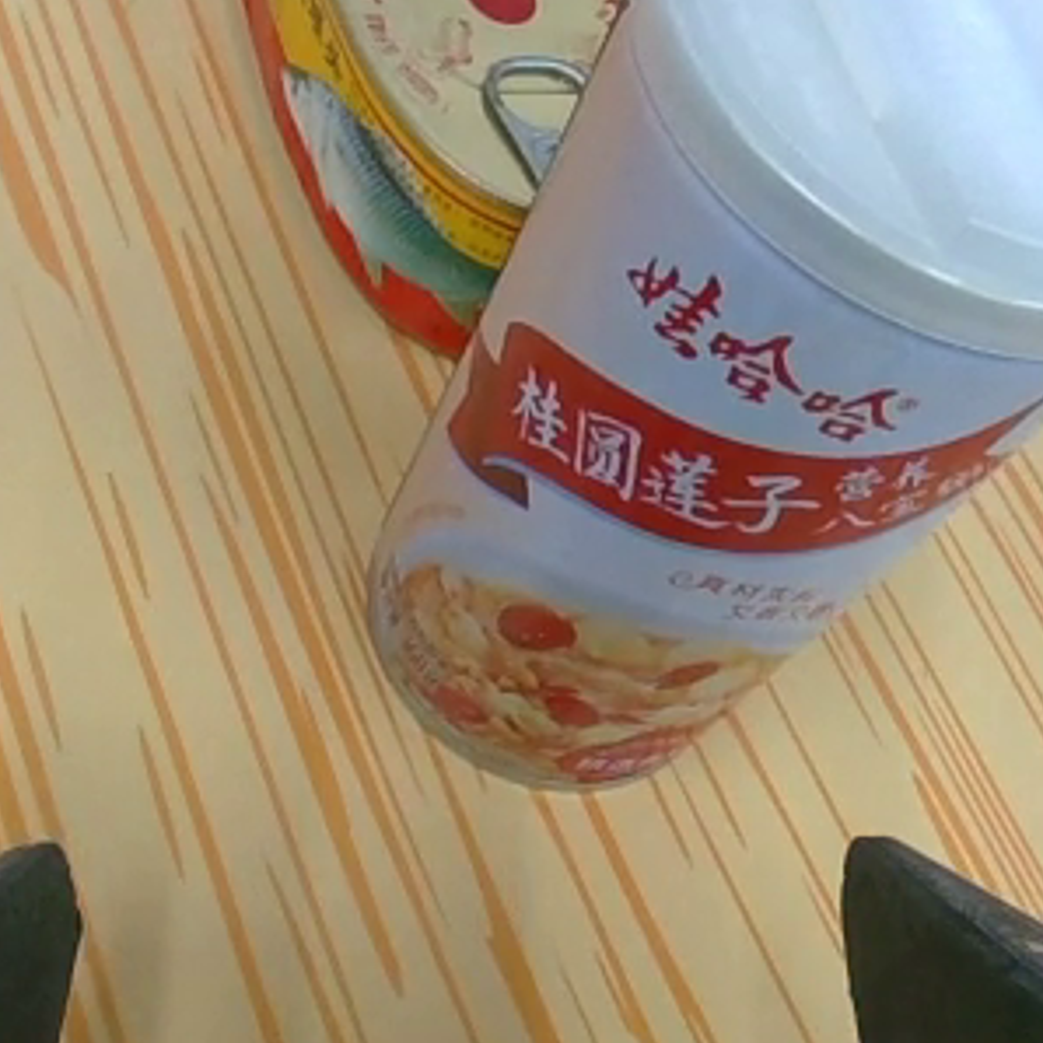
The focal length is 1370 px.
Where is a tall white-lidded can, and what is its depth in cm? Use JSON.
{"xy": [890, 169], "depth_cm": 12.3}
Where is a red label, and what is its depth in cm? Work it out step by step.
Location: (540, 414)
Edge pixels: (454, 414), (970, 486)
Apparent size = √((970 − 454)² + (486 − 414)²) = 521 px
Real size ≈ 6.4 cm
Distance from the camera = focal length × real size ÷ apparent size = 1370 × 6.4 ÷ 521 = 16.8 cm
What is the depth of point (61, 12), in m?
0.26
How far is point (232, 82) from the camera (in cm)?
26.3
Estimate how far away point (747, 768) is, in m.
0.23
